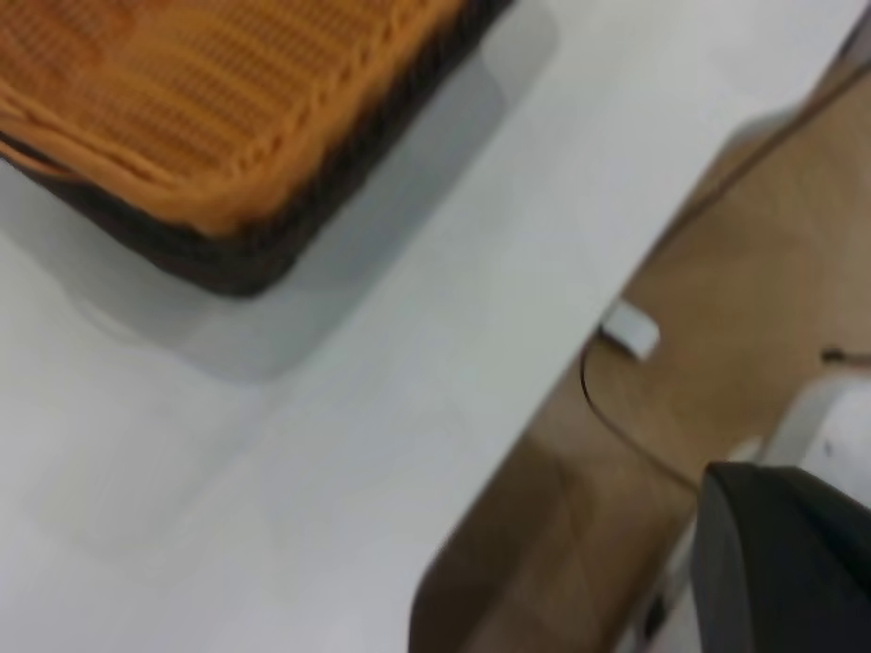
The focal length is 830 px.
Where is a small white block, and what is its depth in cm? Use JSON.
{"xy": [630, 331], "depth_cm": 142.2}
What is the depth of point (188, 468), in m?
0.385
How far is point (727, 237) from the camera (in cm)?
156.0
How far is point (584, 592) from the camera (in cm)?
127.0
